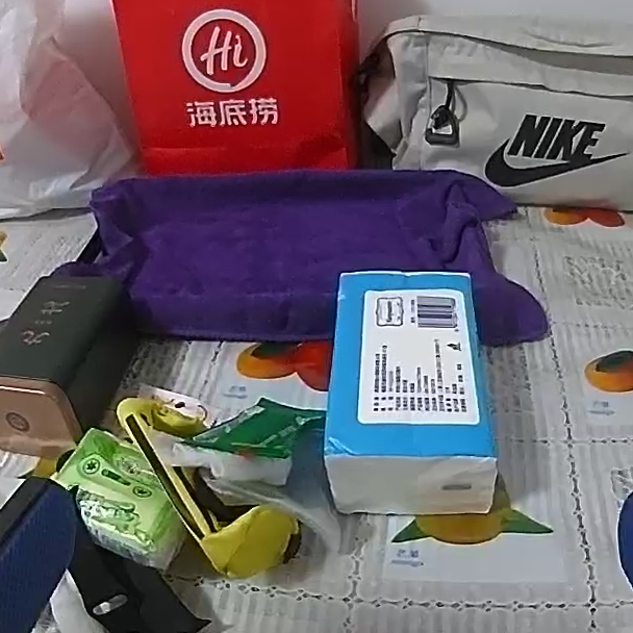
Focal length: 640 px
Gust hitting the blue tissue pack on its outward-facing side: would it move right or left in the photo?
left
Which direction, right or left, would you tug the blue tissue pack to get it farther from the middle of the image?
right
